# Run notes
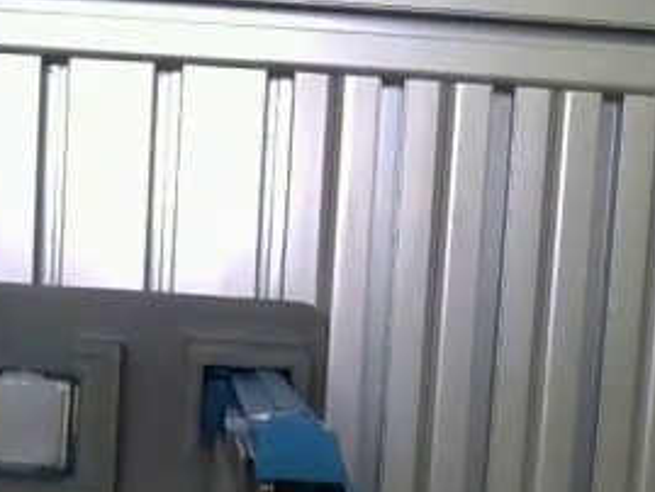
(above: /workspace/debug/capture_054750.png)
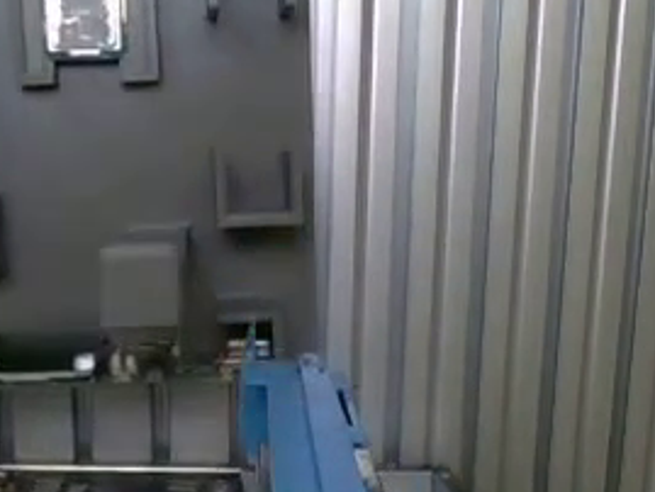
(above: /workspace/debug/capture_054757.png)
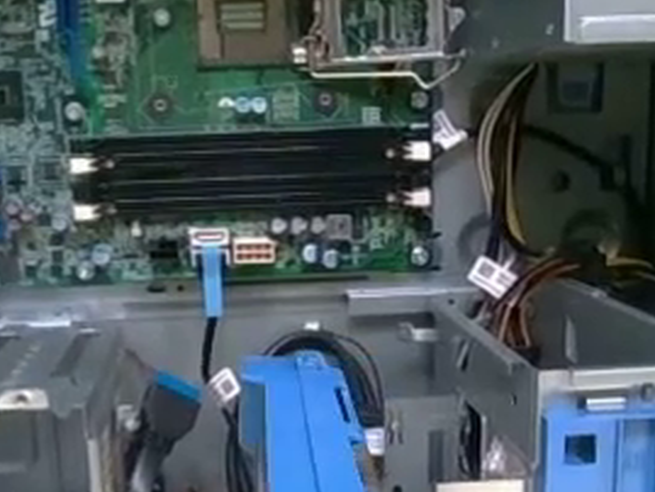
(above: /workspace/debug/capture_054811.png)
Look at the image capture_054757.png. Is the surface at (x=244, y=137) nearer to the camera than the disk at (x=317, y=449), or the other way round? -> disk at (x=317, y=449)
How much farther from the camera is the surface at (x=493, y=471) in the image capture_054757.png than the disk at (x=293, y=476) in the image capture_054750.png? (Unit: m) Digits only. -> 0.305
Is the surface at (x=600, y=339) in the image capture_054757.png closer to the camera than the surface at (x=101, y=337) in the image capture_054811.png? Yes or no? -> no
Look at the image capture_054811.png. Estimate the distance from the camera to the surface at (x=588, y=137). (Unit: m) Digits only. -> 0.476
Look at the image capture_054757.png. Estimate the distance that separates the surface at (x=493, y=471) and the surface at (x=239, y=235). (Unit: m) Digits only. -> 0.182
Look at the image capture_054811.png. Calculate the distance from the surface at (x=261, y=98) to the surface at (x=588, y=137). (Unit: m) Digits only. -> 0.159
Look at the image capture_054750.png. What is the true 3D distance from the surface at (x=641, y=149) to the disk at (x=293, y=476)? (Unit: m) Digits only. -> 0.217
